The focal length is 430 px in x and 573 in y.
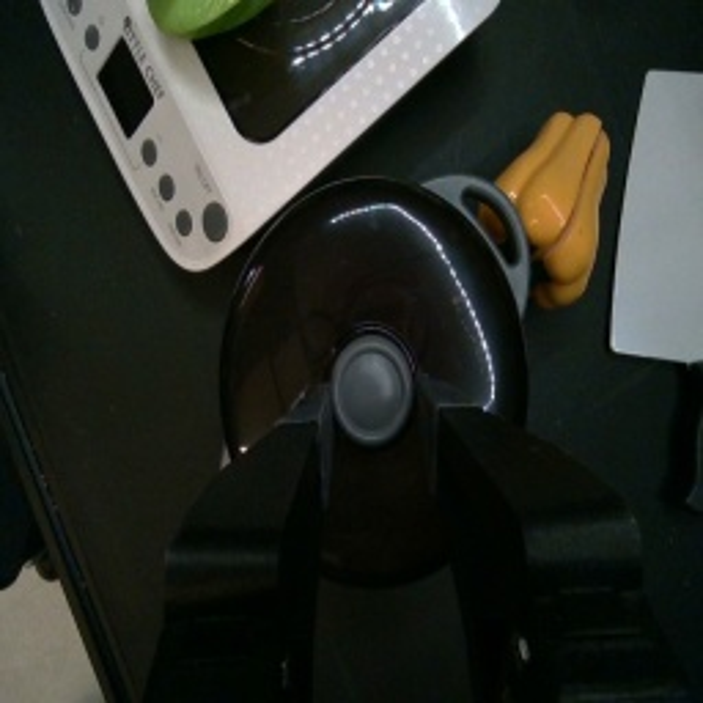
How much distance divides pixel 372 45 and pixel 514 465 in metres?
0.152

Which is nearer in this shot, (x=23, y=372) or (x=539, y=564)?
(x=539, y=564)

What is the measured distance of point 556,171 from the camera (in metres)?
0.178

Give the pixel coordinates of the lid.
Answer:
(372,289)

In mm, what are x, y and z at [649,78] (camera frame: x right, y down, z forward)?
(144, -99, 208)

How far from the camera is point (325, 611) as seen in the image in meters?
0.218

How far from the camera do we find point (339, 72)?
0.184m

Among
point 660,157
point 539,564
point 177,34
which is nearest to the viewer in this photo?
point 539,564

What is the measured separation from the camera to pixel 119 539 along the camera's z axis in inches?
8.79

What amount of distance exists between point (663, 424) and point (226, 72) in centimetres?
24.0

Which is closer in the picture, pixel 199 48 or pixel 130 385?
pixel 199 48

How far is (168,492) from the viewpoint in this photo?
0.222 m

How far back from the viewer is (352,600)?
0.714 feet

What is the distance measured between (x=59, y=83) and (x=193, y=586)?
24.1 cm

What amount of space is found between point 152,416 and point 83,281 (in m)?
0.064

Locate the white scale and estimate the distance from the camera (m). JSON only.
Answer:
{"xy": [248, 113], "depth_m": 0.186}

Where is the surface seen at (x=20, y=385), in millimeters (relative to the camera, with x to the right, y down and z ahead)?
(-176, 14, 225)

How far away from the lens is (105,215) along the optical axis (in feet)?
0.730

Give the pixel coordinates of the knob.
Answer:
(372,388)

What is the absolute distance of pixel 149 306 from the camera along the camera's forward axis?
222mm
